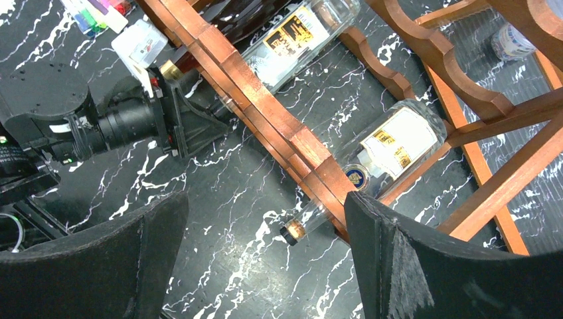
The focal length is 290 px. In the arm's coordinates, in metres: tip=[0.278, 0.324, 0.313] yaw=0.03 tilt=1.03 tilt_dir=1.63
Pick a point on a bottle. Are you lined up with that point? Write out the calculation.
Bottle: pixel (378, 159)
Spot straight below the gripper: (282, 204)
Offset right in the picture ≈ 0.122 m
Offset up in the picture ≈ 0.053 m
Picture right, in the arm's axes = (cos(yaw), sin(yaw)) = (cos(0.03), sin(0.03)) = (1.000, 0.030)
Picture up, in the arm's axes = (-sin(yaw), cos(yaw)) = (-0.030, 1.000)
Move = offset right × picture right + offset up × picture up = 0.122 × (1.000, 0.030) + 0.053 × (-0.030, 1.000) = (0.120, 0.057) m
Goal = tip + move = (0.278, 0.324) + (0.120, 0.057) = (0.398, 0.381) m
Length of the move = √(0.120² + 0.057²) = 0.133 m
Lined up (within 0.02 m)? 0.133 ≥ 0.02, so no
